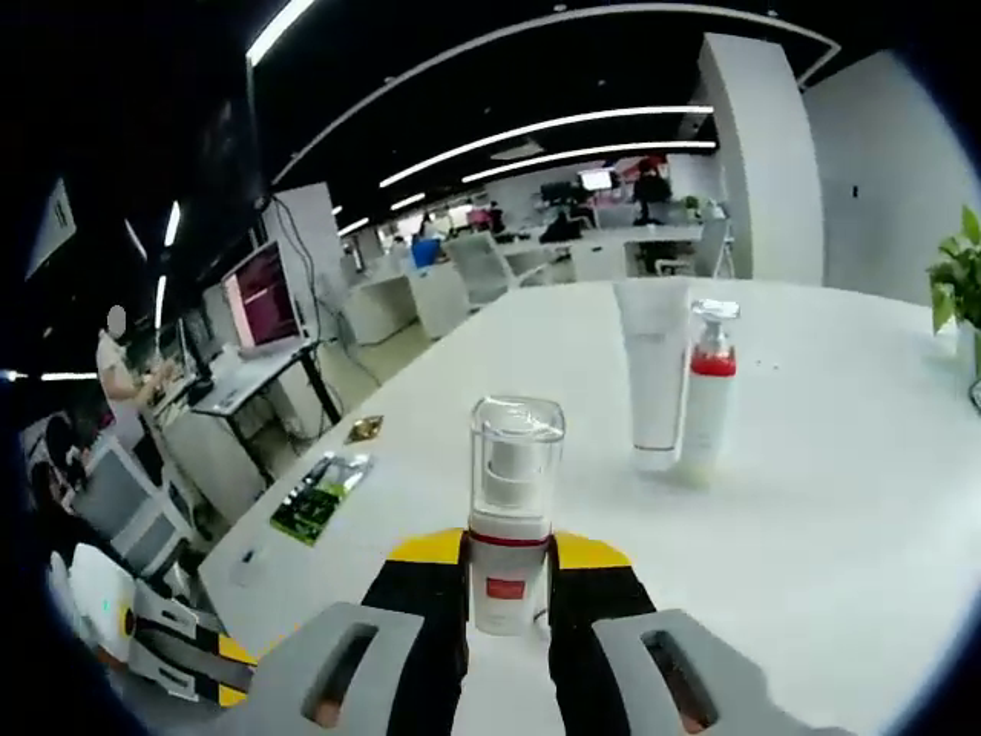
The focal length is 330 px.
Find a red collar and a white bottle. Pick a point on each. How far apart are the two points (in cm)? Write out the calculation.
Red collar: pixel (713, 365), depth ≈ 20.6 cm
White bottle: pixel (511, 522), depth ≈ 9.5 cm
Difference across the image ≈ 16.0 cm
Depth difference = 20.6 - 9.5 = 11.1 cm
Distance = √(difference across the image² + depth difference²) = √(16.0² + 11.1²) = 19.5 cm
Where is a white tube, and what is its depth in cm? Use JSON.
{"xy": [653, 368], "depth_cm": 23.3}
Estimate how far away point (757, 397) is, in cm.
33.9
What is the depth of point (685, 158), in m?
3.81
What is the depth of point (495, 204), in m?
5.19
